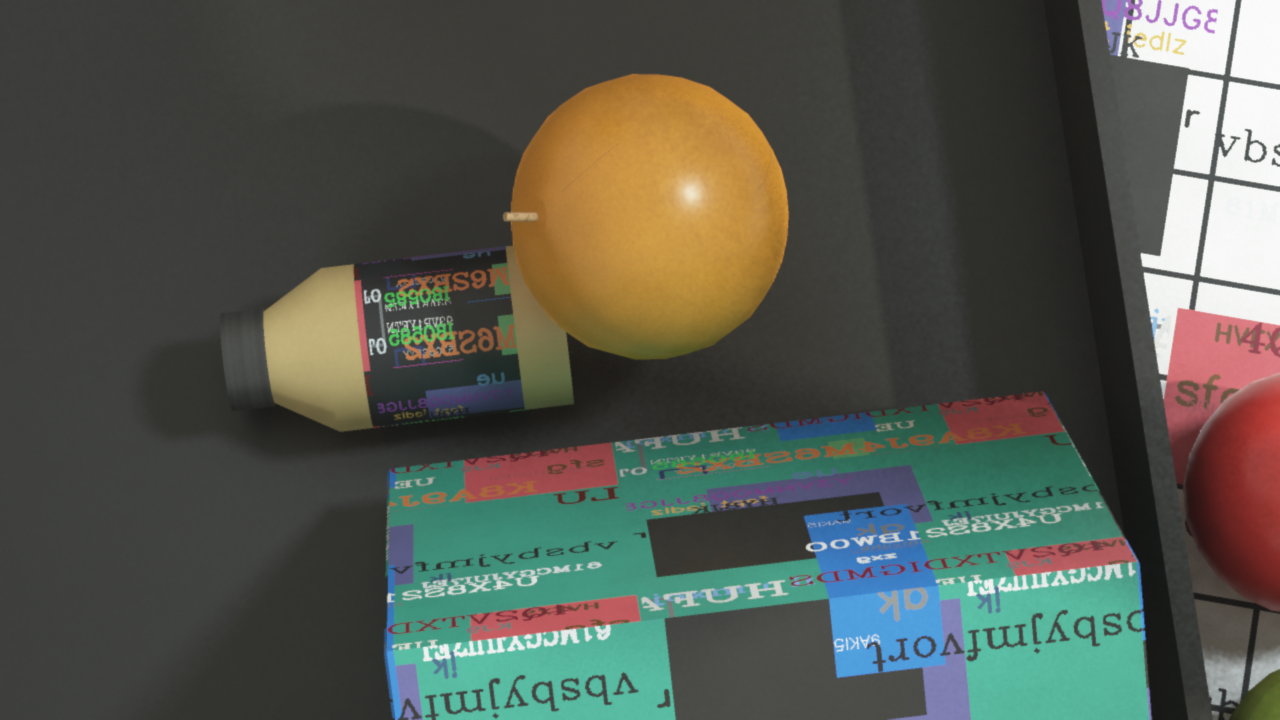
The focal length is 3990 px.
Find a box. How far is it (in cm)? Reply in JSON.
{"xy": [770, 576], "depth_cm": 106.6}
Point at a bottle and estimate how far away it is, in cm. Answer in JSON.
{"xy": [400, 344], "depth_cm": 118.8}
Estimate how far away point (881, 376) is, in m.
1.236
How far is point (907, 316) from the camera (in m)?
1.240
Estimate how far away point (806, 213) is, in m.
1.248
